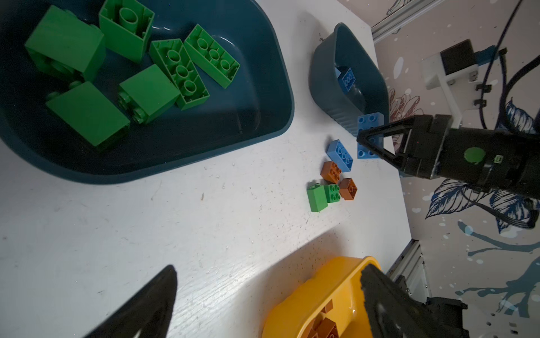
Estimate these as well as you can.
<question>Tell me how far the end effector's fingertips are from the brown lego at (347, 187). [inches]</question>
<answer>13.5in.</answer>
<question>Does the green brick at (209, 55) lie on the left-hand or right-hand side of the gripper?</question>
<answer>Left.</answer>
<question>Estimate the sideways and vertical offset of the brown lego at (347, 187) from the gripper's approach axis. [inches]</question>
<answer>6.6in to the right; 5.1in down.</answer>
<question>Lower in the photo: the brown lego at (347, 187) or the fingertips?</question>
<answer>The fingertips.</answer>
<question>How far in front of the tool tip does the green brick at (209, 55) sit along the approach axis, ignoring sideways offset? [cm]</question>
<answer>20.0cm.</answer>
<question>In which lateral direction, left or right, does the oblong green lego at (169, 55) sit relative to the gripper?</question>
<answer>Left.</answer>
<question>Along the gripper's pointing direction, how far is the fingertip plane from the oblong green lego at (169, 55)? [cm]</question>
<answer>17.2cm.</answer>
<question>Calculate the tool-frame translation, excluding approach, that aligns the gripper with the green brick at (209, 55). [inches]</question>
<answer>2.7in to the left; 3.7in up.</answer>
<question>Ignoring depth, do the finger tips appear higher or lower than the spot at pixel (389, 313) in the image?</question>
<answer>Higher.</answer>
